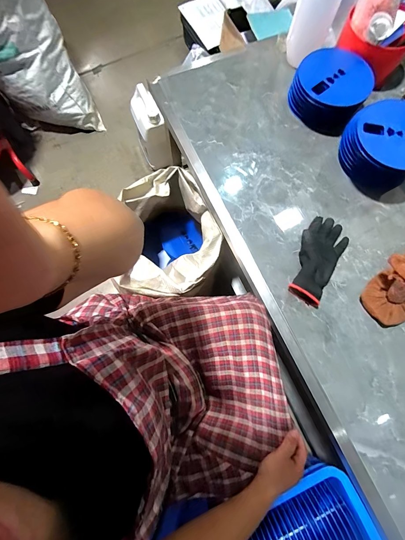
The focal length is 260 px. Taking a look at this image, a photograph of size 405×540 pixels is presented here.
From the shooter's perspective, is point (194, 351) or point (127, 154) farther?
point (127, 154)

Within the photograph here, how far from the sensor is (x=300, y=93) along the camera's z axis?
0.629 meters

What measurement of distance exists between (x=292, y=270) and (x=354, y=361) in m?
0.221

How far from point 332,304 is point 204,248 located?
0.319m

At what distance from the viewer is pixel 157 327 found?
1.752 feet

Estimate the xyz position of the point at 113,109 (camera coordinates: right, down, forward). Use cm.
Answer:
(-40.8, -73.8, 122.8)

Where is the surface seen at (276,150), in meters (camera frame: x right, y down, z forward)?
(0.185, -0.298, 0.668)

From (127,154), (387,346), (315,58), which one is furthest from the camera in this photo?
(127,154)

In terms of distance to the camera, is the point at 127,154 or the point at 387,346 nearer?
the point at 387,346

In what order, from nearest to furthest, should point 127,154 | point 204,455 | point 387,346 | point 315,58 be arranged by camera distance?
point 204,455 → point 387,346 → point 315,58 → point 127,154

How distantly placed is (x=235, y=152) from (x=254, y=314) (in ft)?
1.324

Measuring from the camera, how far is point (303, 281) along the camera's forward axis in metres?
0.542

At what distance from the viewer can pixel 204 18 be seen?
1.224 m

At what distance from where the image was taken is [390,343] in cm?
54.3

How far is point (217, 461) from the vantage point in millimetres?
457

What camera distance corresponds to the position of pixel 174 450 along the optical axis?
48.1 cm

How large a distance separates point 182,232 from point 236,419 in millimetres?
585

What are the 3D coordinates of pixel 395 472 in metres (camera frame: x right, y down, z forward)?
(0.355, 0.374, 0.479)

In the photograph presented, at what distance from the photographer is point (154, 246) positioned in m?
0.902

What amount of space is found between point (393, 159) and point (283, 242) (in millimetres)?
274

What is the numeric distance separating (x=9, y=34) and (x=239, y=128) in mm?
884

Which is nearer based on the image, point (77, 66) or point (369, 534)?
point (369, 534)

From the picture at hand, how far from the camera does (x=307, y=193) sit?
25.15 inches
